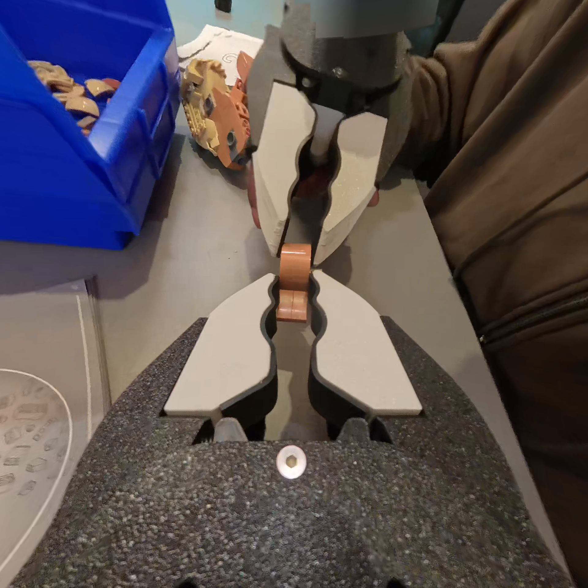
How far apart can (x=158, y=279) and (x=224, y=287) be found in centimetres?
4.7

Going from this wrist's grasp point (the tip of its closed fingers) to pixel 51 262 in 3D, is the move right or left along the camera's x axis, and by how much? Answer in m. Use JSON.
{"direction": "left", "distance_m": 0.164}

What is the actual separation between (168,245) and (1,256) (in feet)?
0.33

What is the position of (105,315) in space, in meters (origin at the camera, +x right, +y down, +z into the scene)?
(-0.122, 0.014, 0.160)

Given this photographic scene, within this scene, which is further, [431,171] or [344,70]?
[431,171]

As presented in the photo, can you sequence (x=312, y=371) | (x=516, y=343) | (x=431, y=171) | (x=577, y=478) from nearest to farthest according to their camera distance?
(x=312, y=371)
(x=577, y=478)
(x=516, y=343)
(x=431, y=171)

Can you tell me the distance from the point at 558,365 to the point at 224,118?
1.082 ft

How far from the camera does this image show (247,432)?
145 millimetres

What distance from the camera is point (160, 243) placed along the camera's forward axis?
19.7cm

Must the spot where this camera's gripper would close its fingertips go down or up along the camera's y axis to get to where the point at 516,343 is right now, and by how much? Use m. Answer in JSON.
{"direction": "down", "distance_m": 0.048}

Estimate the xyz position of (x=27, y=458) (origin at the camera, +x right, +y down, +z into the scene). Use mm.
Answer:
(-119, 74, 110)

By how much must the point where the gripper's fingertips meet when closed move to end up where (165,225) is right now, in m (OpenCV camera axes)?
(-0.106, -0.047, 0.062)

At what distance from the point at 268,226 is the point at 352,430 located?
0.11 m

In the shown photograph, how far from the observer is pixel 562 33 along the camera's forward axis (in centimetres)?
18.0

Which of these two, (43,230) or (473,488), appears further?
(43,230)

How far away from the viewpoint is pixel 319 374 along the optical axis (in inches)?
2.84

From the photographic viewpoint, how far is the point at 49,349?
140 millimetres

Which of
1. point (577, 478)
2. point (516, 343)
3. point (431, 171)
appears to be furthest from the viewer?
point (431, 171)

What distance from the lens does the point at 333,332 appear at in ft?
0.29

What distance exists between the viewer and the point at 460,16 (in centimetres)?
57.8

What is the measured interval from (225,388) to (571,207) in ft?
0.80

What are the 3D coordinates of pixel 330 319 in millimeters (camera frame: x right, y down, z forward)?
(14, 9, 93)

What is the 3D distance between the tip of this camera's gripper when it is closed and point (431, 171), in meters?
0.33

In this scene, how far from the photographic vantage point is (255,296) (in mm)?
106

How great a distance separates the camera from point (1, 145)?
10.8cm

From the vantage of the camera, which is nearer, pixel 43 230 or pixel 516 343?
pixel 43 230

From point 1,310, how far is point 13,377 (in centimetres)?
4.5
